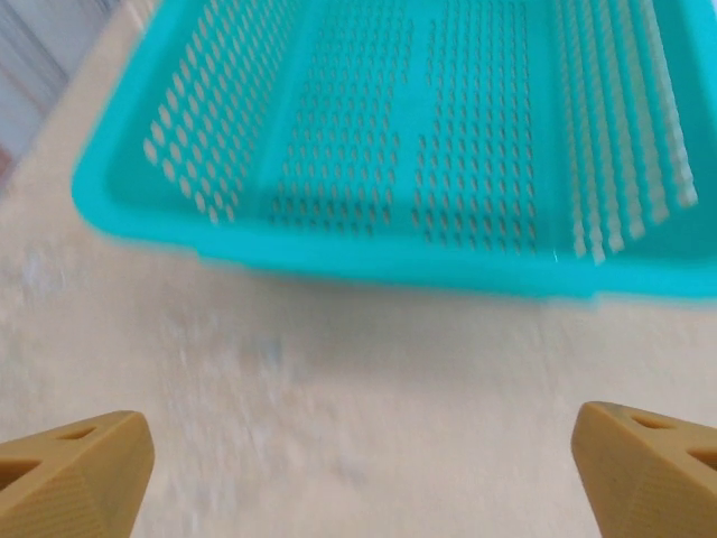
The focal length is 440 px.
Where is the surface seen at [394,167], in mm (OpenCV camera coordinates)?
(27, -66, 291)

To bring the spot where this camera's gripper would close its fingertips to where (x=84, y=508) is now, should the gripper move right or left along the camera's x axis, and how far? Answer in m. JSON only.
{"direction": "left", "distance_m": 0.047}

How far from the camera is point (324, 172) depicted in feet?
0.969

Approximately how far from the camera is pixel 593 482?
0.287 ft

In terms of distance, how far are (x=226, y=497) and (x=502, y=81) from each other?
322 millimetres

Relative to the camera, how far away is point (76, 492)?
7.2 cm

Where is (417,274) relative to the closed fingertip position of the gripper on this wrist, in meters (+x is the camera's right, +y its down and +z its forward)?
(0.021, -0.032, 0.054)

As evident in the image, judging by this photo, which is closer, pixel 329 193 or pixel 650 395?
pixel 650 395

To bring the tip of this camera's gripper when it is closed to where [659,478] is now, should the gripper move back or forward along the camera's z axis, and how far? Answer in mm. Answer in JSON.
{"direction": "back", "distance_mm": 25}

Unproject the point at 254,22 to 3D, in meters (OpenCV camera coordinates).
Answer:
(-0.066, -0.162, 0.289)

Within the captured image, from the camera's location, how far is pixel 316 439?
0.225 metres

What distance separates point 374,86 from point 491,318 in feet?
0.626

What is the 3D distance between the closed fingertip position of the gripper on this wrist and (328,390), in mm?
146

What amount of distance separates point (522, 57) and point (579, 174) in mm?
126

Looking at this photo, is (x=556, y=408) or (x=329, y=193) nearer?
(x=556, y=408)

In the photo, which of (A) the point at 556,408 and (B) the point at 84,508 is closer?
(B) the point at 84,508

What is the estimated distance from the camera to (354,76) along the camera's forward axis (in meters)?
0.329

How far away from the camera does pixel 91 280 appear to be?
0.273m

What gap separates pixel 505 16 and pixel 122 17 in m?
0.337

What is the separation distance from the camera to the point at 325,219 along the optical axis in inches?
10.87

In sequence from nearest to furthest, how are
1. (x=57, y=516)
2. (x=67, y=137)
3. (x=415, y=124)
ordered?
(x=57, y=516), (x=415, y=124), (x=67, y=137)

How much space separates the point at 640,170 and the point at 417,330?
136mm

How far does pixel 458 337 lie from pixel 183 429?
0.516 feet

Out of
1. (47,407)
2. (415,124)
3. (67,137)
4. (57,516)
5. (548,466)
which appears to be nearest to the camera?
(57,516)

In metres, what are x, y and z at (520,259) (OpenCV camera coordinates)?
(0.055, -0.002, 0.145)

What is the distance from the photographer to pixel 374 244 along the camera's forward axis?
15.0 cm

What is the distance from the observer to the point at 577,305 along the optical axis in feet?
0.812
